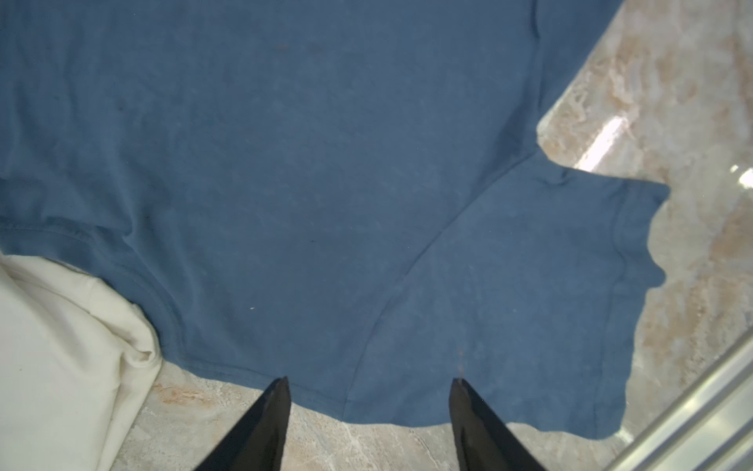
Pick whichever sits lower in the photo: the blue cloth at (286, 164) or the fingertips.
The fingertips are lower in the photo.
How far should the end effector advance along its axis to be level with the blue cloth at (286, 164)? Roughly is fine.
Looks like 0.12 metres.
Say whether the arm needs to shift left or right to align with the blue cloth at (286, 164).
Pretty sure it's left.
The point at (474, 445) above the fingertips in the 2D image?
No.
